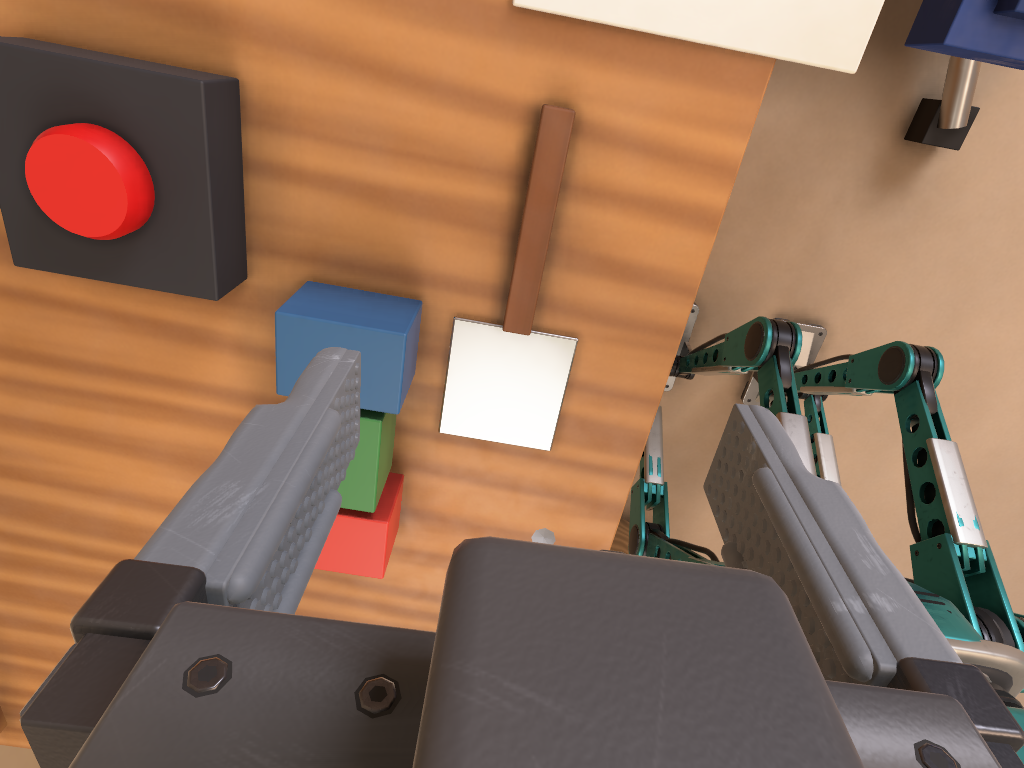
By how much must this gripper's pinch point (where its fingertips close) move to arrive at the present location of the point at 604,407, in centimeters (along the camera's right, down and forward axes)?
(7.0, 1.0, 34.6)

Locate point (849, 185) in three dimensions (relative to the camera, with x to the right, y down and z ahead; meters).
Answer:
(0.642, -0.378, 1.139)

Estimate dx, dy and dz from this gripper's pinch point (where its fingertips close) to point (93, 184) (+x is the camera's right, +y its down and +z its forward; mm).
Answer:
(-260, -130, 203)

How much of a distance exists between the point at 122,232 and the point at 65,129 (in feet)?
0.204

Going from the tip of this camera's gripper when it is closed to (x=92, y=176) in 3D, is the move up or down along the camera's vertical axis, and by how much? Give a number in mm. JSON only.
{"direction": "up", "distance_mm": 134}

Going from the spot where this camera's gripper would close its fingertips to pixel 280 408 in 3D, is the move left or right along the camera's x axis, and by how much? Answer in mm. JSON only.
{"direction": "left", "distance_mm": 55}

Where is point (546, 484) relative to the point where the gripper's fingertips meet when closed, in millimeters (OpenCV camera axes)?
(24, 81, 387)

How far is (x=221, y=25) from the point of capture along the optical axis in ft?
1.249

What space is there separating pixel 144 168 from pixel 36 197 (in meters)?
0.065

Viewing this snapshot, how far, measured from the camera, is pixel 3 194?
0.388 metres

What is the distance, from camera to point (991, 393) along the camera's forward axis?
4.385ft

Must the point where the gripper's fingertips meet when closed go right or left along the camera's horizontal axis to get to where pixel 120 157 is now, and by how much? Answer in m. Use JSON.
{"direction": "left", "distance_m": 0.242}

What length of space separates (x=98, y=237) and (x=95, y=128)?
6.5 cm

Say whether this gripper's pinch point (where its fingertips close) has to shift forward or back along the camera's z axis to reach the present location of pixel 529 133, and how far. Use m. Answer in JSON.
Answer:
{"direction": "forward", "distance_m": 0.246}

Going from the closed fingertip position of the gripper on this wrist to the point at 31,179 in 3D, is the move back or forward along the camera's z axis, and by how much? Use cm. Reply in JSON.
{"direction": "forward", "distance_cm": 20.3}

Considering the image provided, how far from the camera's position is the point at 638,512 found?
1.042 m

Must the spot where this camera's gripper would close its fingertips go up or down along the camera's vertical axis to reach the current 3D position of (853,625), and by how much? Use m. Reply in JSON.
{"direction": "down", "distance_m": 0.028}

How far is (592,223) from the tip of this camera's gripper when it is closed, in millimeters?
305

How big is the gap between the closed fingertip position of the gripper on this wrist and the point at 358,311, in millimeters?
298

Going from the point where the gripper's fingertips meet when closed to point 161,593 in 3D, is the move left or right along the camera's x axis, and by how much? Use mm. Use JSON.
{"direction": "left", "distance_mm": 54}
